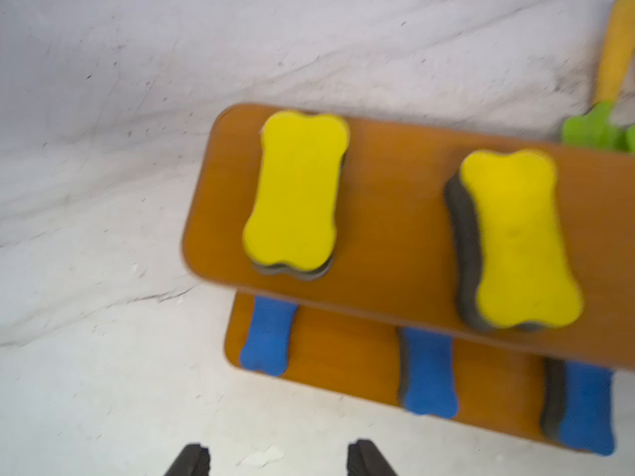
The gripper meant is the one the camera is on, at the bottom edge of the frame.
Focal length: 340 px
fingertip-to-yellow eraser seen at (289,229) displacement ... 0.2 inches to the right, 1.4 inches up, 3.0 inches forward
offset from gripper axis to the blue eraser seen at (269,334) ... 0.3 inches to the left, 2.9 inches down
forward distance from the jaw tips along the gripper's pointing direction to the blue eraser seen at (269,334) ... 6.1 inches
